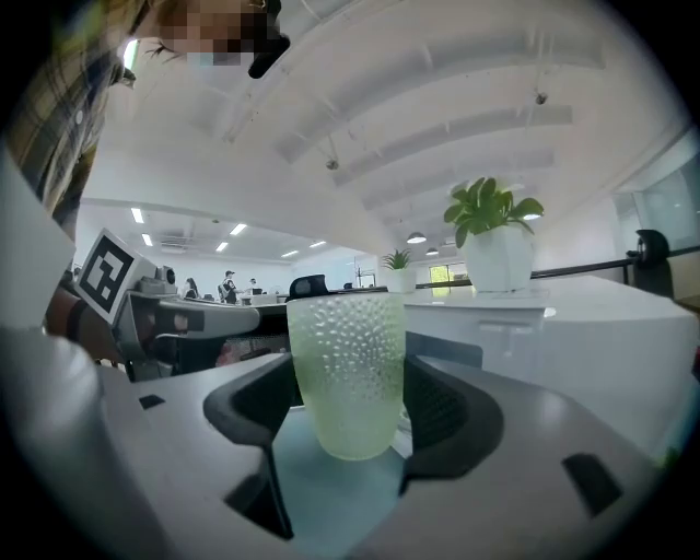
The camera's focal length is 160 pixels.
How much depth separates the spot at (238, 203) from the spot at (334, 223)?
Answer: About 1.88 m
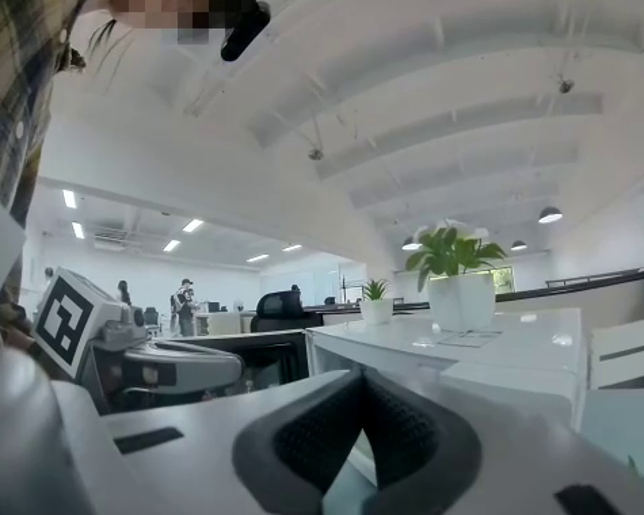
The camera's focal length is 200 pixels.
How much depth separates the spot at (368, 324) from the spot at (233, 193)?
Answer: About 2.62 m
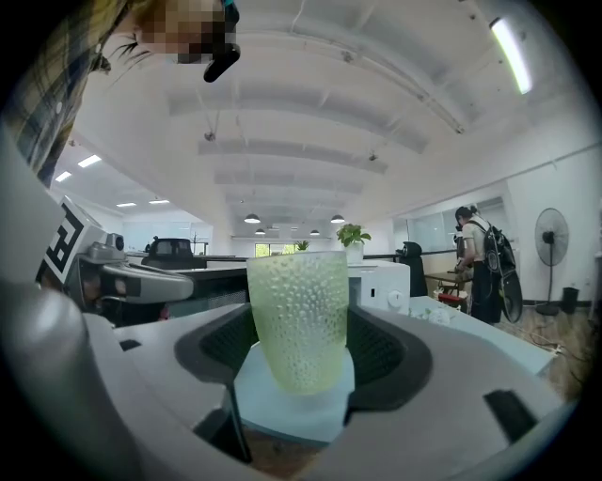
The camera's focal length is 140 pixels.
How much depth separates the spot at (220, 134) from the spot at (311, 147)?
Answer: About 0.70 m
